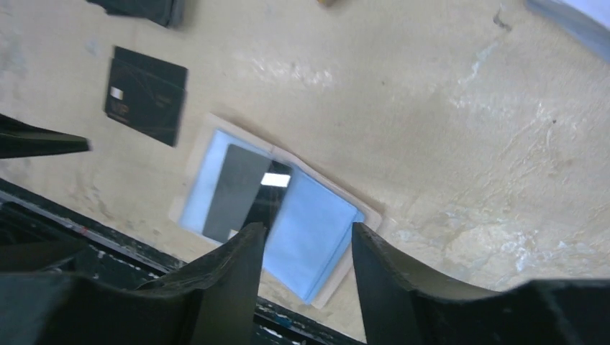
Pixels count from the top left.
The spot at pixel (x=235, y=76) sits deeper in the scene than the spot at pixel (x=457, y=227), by 33 mm.
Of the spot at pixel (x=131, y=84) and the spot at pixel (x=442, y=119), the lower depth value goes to the spot at pixel (x=442, y=119).
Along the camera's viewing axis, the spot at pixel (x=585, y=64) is 177 mm out.
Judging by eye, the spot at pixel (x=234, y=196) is 254 mm from the camera.
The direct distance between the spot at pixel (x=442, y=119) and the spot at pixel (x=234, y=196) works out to 166 mm.
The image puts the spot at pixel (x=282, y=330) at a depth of 286 mm.
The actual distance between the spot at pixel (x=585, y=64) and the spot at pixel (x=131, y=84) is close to 340 mm.
